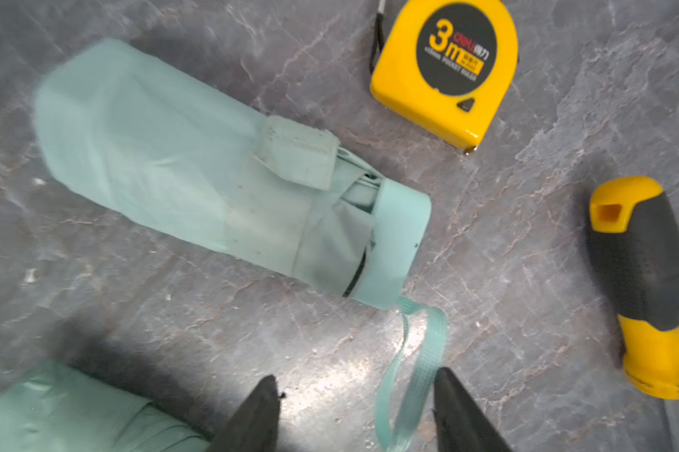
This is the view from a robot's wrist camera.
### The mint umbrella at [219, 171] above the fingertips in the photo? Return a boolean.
true

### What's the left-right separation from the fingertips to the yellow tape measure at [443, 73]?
1.5 inches right

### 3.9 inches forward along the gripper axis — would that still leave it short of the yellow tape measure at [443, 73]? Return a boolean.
false

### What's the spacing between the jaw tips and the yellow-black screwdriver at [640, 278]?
5.6 inches

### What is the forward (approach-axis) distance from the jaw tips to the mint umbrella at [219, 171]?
1.9 inches

